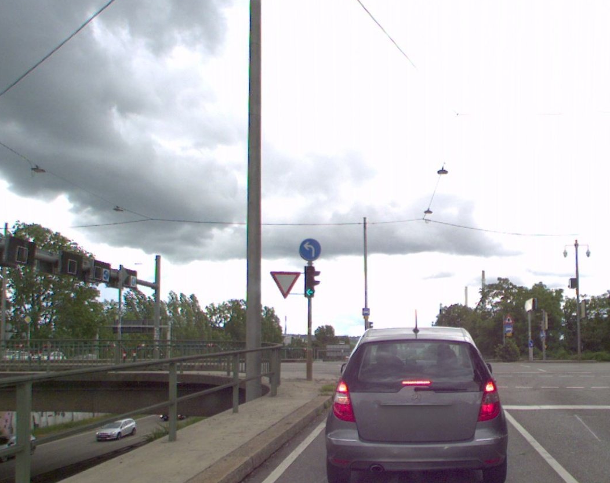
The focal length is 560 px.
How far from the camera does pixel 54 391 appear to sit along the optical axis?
1980cm

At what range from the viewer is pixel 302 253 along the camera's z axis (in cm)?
1590

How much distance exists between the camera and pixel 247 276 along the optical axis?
12.2 meters

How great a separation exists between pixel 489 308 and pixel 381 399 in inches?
2784

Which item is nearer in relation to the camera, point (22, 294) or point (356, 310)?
point (356, 310)

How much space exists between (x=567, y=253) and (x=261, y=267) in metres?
21.0

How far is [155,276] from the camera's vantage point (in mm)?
44691

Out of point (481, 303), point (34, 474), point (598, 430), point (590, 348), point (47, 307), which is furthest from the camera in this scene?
point (47, 307)

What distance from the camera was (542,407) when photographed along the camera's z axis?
999 centimetres

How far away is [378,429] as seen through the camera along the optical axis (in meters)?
4.95

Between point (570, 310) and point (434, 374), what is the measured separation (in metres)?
54.7

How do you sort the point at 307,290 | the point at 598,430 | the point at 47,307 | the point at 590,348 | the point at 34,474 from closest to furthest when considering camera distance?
the point at 598,430, the point at 307,290, the point at 34,474, the point at 590,348, the point at 47,307

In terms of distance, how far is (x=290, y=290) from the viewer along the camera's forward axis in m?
15.7

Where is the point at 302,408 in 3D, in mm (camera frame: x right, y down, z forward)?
(6, 2841, 9598)

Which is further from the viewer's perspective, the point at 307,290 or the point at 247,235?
the point at 307,290

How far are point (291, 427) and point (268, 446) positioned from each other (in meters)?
1.14

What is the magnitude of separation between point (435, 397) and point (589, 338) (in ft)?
157

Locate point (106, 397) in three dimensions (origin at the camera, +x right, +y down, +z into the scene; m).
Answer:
(-6.24, 5.10, 19.49)

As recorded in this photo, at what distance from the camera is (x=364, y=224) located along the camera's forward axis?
47474 millimetres

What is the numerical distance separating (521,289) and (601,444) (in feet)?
179

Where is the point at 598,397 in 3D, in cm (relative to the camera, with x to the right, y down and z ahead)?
(649, 335, 1113)

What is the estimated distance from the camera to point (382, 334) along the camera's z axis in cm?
537
